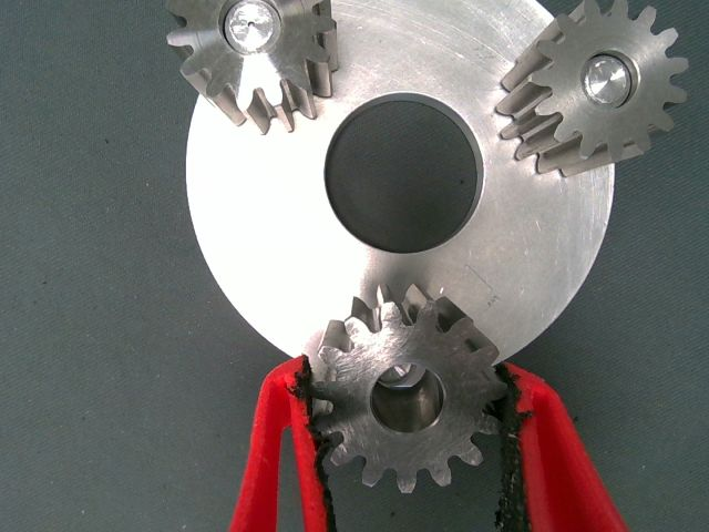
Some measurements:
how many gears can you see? there are three gears.
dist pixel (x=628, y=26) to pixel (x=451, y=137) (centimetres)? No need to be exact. About 5 centimeters
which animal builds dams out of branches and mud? a beaver
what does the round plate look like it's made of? it looks like it's made of bare metal.
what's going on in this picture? a red gripper is holding a metal gear over a round silver plate with a hole in the middle and other gears near its edge.
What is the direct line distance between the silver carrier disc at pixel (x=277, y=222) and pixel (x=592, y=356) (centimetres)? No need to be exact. About 12 centimeters
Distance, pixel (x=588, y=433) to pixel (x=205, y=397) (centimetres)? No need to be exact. About 13 centimeters
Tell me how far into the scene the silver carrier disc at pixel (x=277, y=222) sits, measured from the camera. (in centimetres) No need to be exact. About 14 centimeters
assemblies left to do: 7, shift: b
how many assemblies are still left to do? 7 assemblies
